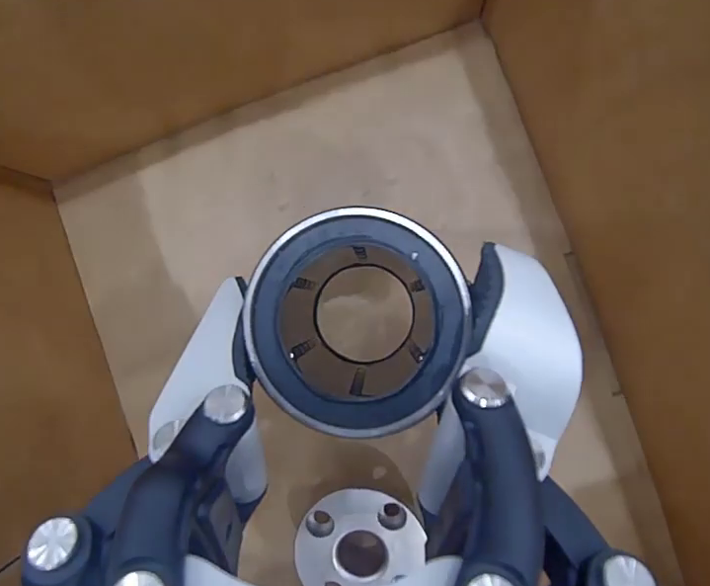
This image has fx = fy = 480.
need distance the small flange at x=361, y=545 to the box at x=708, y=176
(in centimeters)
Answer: Roughly 17.5cm in a straight line.
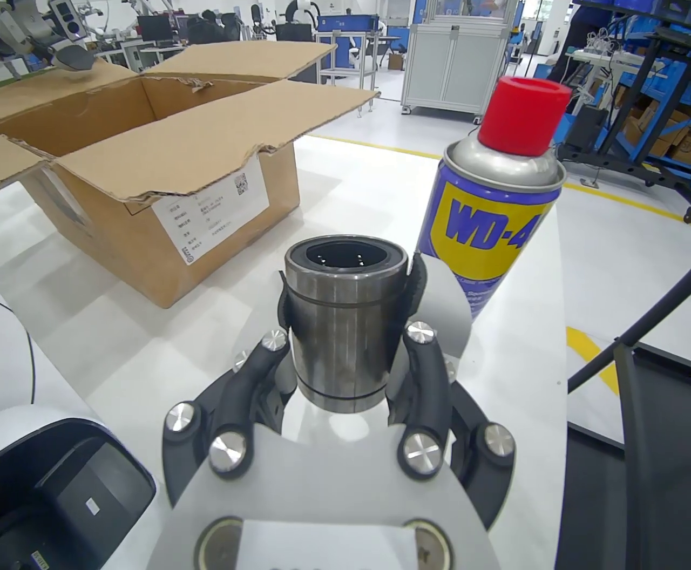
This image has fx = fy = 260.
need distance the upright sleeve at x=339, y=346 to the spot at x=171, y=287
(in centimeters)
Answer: Roughly 23.7cm in a straight line.
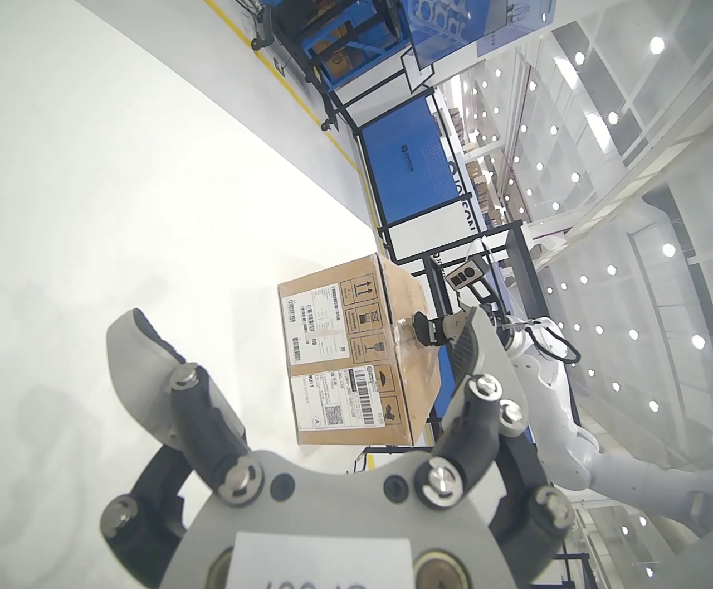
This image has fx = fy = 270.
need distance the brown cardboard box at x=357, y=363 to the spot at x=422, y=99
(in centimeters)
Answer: Roughly 409.8cm in a straight line.
